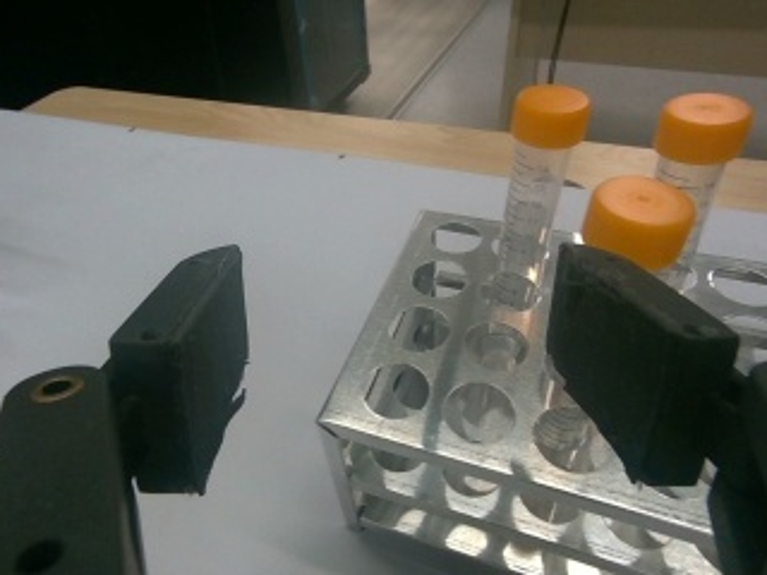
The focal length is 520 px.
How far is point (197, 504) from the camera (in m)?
0.20
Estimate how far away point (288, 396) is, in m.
0.24
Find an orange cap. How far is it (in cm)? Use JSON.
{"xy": [705, 120], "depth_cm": 12.9}
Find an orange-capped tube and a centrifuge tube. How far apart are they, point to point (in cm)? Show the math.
Orange-capped tube: pixel (638, 216), depth ~ 10.5 cm
Centrifuge tube: pixel (550, 106), depth ~ 14.5 cm
Offset in the image plane ~ 3.6 cm
Depth offset = 14.5 - 10.5 = 4.0 cm
Straight-line distance = sqrt(offset in the image plane**2 + depth offset**2) = sqrt(3.6**2 + 4.0**2) = 5.4 cm
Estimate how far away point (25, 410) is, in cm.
6.4
